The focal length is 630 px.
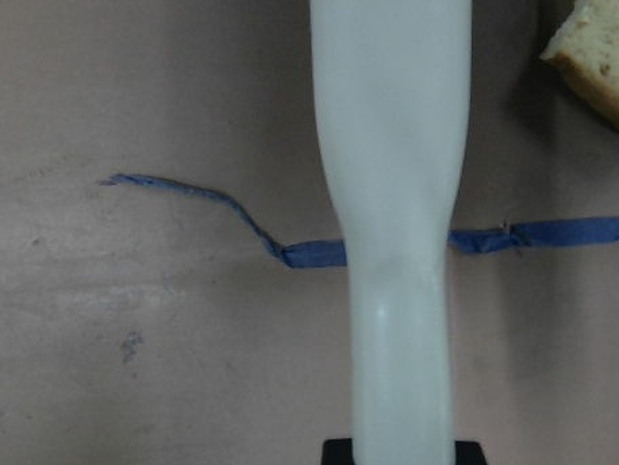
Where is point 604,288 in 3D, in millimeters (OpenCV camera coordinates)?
(110, 21, 226)

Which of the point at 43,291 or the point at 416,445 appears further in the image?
the point at 43,291

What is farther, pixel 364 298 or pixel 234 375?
pixel 234 375

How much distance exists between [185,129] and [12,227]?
75 mm

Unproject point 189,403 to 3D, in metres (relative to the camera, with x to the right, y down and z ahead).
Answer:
(-0.046, 0.066, 0.246)

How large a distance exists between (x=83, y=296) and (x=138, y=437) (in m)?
0.059

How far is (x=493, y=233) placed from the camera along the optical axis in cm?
22.6

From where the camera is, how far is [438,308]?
0.464 feet

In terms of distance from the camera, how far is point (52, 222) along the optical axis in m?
0.239

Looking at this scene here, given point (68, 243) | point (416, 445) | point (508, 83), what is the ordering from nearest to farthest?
point (416, 445), point (508, 83), point (68, 243)

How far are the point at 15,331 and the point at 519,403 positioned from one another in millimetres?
195

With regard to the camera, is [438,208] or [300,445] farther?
[300,445]

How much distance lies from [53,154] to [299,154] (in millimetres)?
89

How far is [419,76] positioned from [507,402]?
0.148m

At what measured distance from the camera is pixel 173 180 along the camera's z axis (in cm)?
23.3

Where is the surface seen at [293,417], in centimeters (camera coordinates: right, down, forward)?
(-0.6, 7.2, 24.3)

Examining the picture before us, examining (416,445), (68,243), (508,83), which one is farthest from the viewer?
(68,243)

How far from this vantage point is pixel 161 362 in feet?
0.801

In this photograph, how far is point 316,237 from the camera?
0.761ft

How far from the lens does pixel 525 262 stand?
0.744ft

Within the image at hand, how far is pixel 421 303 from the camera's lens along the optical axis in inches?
5.48

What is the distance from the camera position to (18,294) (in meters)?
0.244

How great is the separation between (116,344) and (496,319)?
145mm
